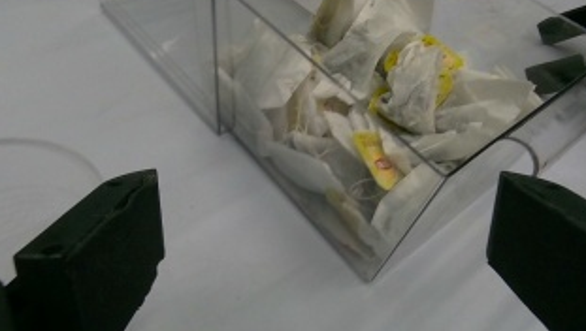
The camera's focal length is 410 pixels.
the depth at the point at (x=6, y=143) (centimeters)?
24.8cm
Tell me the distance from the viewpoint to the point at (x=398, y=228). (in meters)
0.178m
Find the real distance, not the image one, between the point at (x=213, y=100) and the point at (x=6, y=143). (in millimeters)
131mm
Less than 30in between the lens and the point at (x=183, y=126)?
Yes
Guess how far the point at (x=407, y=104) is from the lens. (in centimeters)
21.1cm
